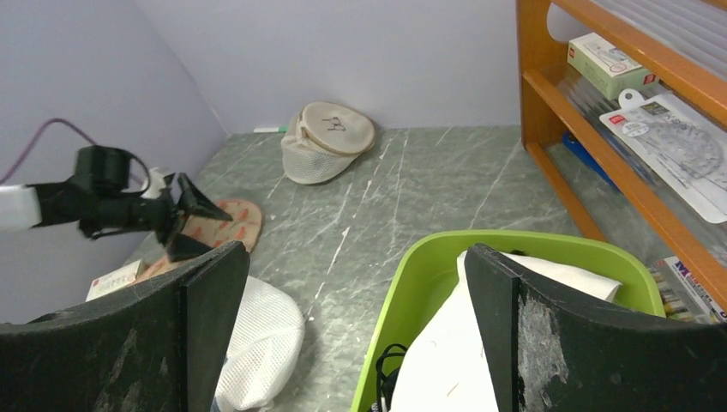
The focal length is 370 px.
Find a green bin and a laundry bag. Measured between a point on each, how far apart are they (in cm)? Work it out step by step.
Green bin: at (425, 279), depth: about 50.8 cm
Laundry bag: at (329, 136), depth: about 73.1 cm
Difference in the image plane: about 28.1 cm
Depth difference = 73.1 - 50.8 = 22.3 cm
Distance = sqrt(difference in the image plane^2 + depth difference^2) = sqrt(28.1^2 + 22.3^2) = 35.9 cm
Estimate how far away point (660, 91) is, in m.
0.429
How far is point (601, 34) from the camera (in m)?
0.319
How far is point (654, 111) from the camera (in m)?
0.409
